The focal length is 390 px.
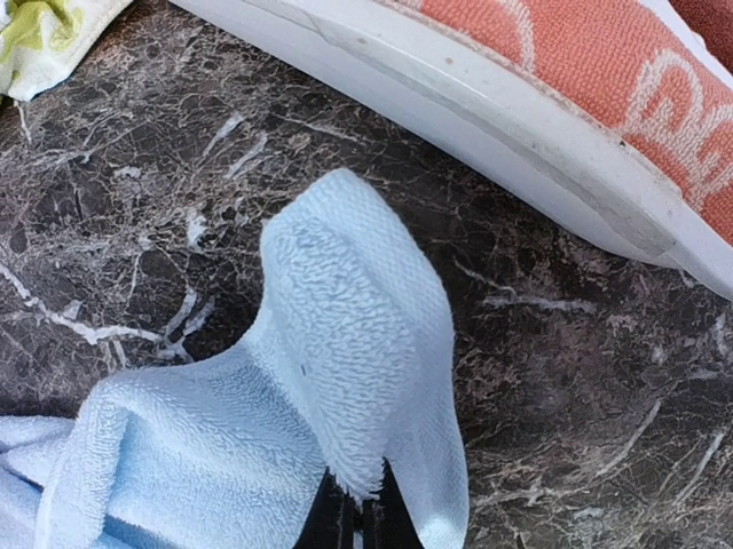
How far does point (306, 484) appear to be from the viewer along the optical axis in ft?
0.312

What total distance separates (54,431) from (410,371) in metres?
0.165

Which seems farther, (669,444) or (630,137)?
(669,444)

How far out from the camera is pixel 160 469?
100mm

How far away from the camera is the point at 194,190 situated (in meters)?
0.147

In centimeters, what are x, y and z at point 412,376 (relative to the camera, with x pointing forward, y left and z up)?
(9.1, -1.4, -2.4)

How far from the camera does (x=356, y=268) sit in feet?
0.298

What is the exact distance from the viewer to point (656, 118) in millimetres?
66

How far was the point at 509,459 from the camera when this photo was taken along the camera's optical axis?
0.129m

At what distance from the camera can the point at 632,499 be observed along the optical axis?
0.401ft

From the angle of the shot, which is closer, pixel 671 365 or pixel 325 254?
pixel 325 254

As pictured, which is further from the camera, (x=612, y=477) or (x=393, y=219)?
(x=612, y=477)

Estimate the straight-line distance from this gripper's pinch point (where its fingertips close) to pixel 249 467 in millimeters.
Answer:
30

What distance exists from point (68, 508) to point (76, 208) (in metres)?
0.130

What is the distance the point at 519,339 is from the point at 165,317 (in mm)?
136

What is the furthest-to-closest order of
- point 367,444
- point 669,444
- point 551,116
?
point 669,444 > point 367,444 > point 551,116

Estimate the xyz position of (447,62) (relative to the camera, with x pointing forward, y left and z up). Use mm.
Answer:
(60, -16, 37)

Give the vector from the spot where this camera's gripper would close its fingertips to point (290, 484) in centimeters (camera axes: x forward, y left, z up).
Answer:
(0.2, 1.8, -0.5)

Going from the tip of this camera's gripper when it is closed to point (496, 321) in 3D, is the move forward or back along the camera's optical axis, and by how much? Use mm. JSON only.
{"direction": "forward", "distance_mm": 41}

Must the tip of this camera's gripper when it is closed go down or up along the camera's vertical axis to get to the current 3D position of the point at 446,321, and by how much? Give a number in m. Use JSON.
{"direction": "up", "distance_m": 0.040}

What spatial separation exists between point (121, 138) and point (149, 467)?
0.141 meters

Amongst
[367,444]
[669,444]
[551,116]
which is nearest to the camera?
[551,116]

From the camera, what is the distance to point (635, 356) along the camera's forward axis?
129 mm

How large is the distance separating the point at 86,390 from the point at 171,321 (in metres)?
0.059

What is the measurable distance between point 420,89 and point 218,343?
114mm

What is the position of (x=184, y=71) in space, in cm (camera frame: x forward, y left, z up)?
(15.3, 7.9, 9.4)

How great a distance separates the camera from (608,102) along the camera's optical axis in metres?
0.067
